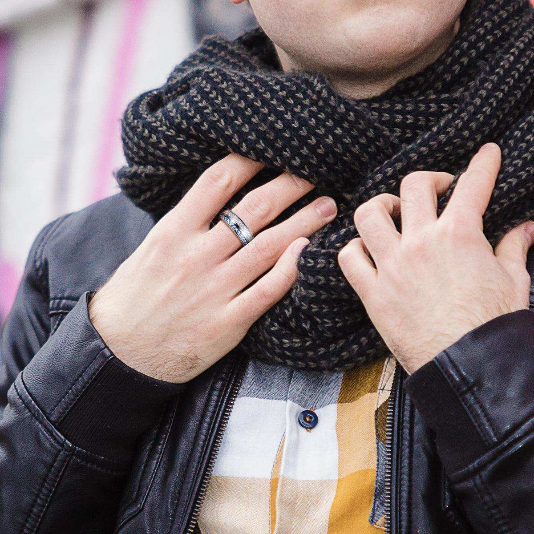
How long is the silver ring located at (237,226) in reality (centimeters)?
2.2 cm.

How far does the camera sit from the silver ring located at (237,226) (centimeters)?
47.1 cm.

